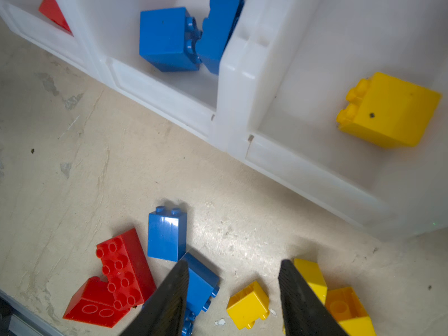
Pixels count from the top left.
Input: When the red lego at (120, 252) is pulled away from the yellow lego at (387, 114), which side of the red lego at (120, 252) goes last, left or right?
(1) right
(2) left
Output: 1
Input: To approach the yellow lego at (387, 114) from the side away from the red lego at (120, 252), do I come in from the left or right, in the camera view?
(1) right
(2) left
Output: 1
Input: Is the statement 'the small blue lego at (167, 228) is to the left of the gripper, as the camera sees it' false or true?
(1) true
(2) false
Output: 1
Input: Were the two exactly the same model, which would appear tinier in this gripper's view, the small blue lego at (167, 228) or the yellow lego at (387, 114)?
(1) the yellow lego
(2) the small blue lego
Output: 2
